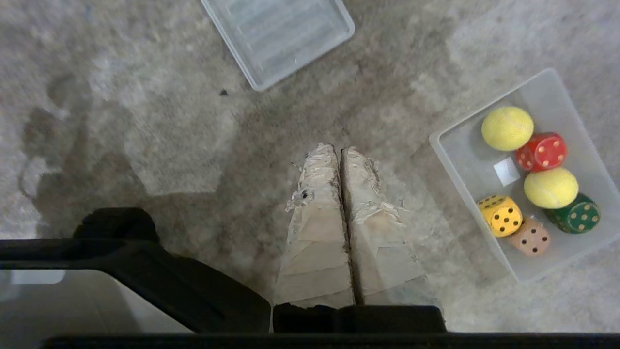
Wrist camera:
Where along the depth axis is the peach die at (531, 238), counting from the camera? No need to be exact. 45 cm.
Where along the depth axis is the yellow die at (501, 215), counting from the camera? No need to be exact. 45 cm.
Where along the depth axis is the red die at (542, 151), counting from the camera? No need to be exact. 44 cm.
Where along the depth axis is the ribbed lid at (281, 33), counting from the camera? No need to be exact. 47 cm.
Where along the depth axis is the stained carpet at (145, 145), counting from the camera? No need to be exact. 51 cm.
